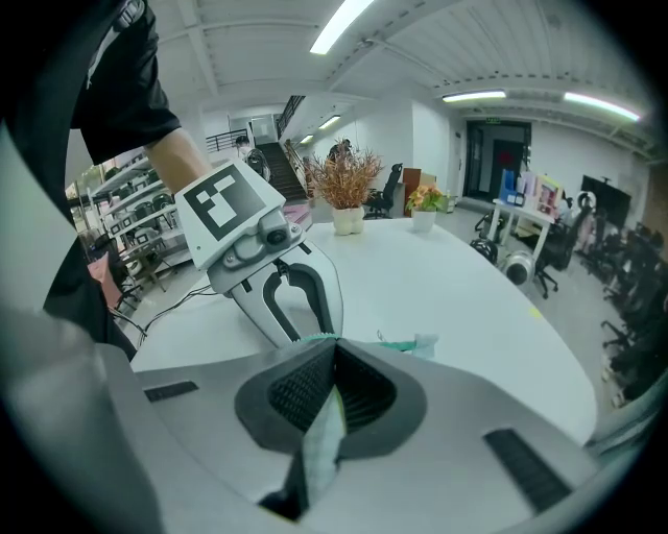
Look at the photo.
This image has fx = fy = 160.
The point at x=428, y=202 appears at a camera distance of 0.400 m.
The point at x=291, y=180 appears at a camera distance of 5.045 m.
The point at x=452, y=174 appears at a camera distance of 3.210 m.
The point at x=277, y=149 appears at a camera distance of 5.050 m.
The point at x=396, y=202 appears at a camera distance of 2.953 m.
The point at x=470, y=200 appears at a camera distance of 3.427 m.
